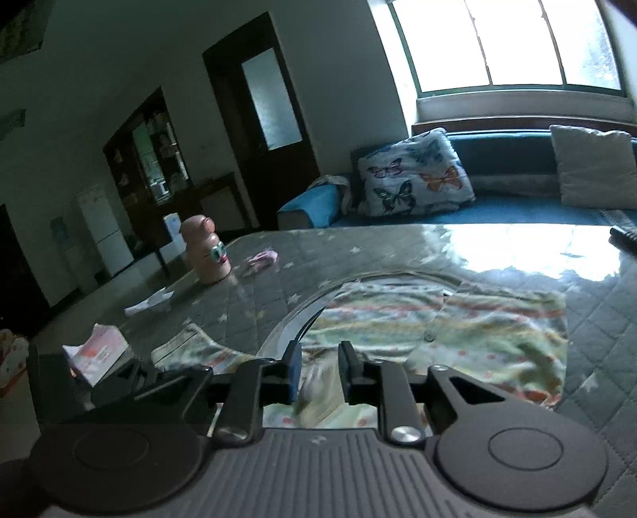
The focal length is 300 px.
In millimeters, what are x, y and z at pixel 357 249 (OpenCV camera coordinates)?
(78, -51, 587)

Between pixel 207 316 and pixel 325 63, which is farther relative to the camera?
pixel 325 63

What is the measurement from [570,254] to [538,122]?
188.3 centimetres

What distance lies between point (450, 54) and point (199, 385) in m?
2.83

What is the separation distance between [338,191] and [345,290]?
1.44 metres

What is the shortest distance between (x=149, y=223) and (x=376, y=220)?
3.68 meters

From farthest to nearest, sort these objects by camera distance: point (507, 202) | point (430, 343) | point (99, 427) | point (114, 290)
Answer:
point (114, 290)
point (507, 202)
point (430, 343)
point (99, 427)

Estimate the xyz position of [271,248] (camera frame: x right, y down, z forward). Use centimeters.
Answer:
(-11.5, -6.6, 72.9)

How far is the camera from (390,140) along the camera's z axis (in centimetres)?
185.6

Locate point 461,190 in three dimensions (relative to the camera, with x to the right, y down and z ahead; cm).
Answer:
(78.4, -46.2, 143.4)

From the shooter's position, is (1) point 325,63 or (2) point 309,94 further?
(2) point 309,94

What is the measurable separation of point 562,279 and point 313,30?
223.6 cm

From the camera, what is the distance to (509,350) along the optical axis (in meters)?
0.26

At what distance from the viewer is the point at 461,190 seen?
1.43 metres

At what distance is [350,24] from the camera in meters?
1.48

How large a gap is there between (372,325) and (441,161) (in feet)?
4.73

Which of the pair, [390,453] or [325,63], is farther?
[325,63]

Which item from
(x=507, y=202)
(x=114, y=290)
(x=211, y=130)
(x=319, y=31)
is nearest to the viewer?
(x=507, y=202)

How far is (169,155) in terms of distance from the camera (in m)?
3.12

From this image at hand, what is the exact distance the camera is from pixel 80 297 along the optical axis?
3493 mm

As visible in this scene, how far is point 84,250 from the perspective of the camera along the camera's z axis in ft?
11.27

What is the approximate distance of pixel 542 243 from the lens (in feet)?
1.32

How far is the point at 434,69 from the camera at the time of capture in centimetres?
196.3
